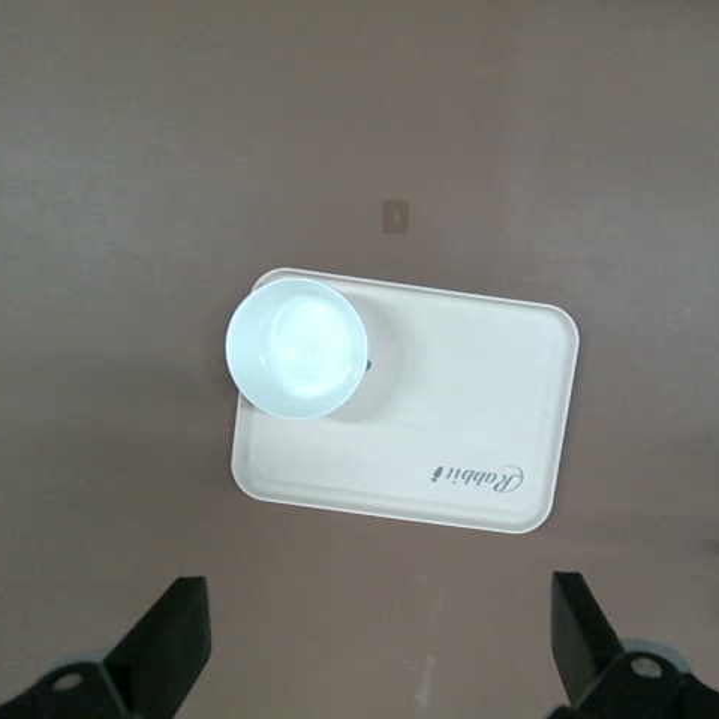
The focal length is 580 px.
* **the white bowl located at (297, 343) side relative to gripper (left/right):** Left
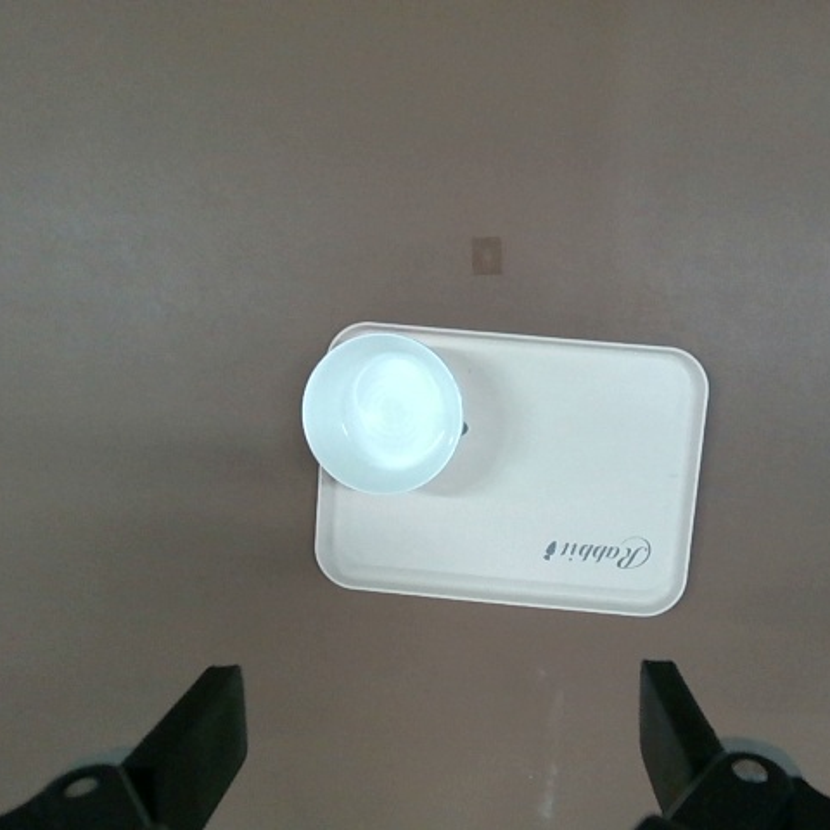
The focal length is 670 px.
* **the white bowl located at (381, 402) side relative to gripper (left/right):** Left
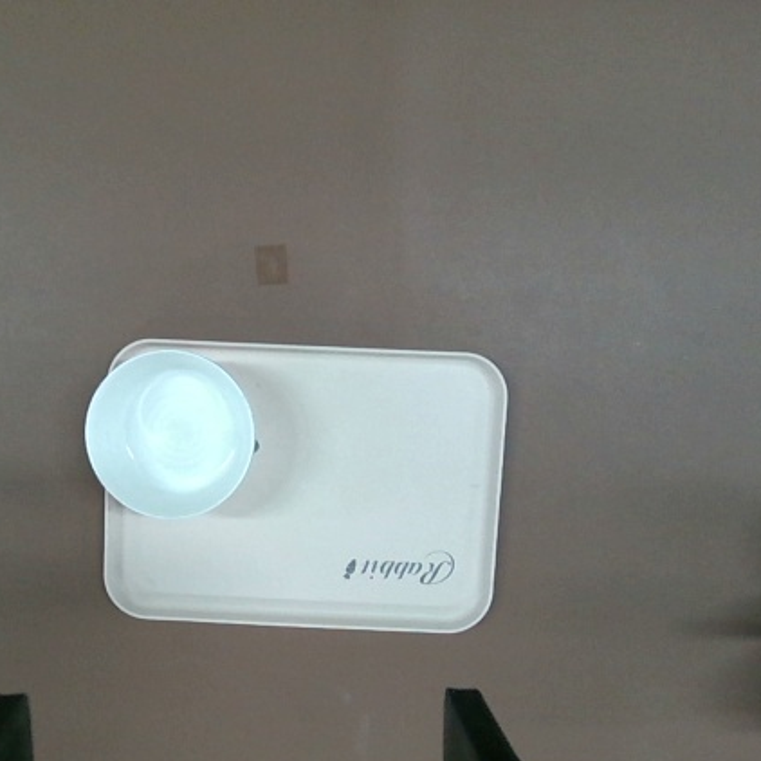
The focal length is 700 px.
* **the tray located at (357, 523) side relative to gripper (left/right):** Right
